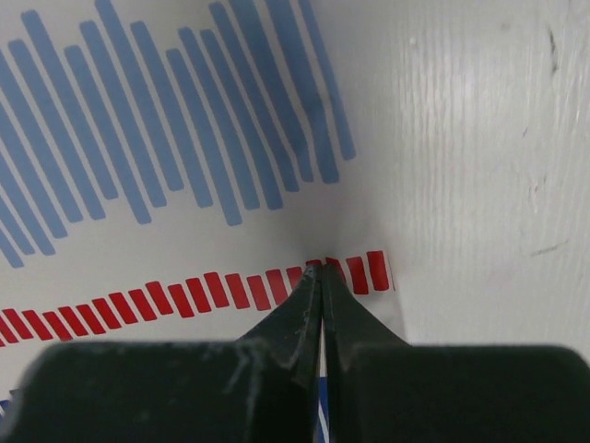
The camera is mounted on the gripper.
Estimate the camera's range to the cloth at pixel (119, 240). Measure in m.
0.152

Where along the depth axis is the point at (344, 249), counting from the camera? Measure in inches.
5.8

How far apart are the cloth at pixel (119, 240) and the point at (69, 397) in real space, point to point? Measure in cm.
13.0

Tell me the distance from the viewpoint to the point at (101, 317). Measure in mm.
170

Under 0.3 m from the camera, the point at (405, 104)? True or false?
true

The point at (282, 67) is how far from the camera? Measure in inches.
4.8

